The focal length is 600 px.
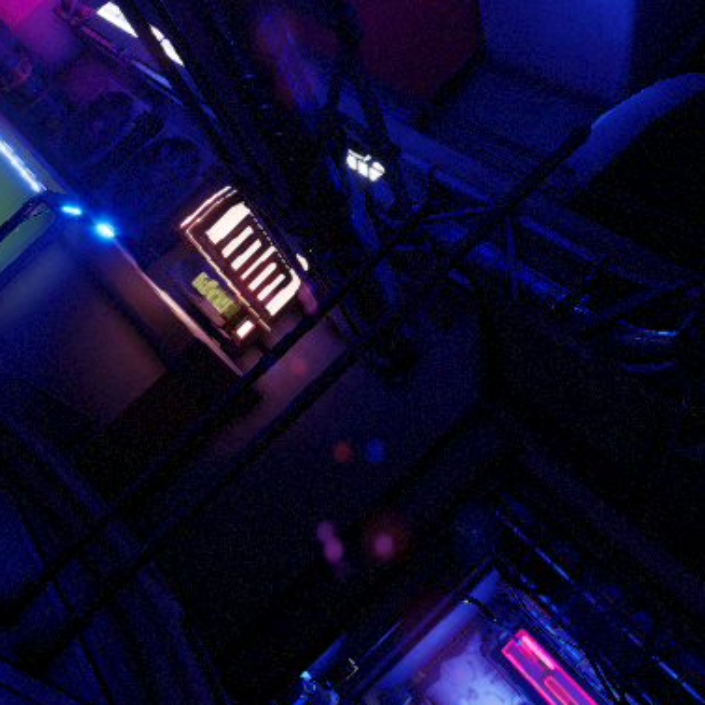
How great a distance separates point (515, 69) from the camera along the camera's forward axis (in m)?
28.5

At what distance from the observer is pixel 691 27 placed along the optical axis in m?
25.2

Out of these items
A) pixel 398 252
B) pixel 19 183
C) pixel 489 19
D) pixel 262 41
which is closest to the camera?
pixel 262 41

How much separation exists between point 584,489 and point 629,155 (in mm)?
10325

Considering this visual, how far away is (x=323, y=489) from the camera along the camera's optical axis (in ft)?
47.1

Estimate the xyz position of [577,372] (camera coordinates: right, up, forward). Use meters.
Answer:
(3.79, -0.38, 10.42)

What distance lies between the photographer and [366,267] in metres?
2.20

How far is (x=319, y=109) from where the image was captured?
10.5m

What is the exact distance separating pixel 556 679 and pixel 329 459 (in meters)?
20.9

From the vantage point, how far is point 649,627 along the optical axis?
14.4 metres

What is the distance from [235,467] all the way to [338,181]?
347 inches

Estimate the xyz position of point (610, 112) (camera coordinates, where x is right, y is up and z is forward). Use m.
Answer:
(7.51, 6.92, 18.71)

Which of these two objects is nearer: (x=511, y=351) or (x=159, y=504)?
(x=511, y=351)

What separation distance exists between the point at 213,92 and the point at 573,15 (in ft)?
65.8

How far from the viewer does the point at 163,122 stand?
23.8 metres

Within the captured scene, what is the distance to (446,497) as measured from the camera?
14961mm

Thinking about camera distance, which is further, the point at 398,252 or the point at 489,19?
the point at 489,19

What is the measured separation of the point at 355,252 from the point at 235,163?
2.68 m

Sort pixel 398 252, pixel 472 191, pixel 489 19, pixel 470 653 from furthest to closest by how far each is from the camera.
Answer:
pixel 470 653 → pixel 489 19 → pixel 472 191 → pixel 398 252

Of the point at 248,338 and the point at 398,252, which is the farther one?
the point at 248,338

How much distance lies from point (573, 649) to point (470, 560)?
993 cm

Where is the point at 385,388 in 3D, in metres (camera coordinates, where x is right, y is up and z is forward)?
(0.79, -0.98, 15.21)

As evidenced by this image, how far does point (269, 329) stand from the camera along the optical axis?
15.9m
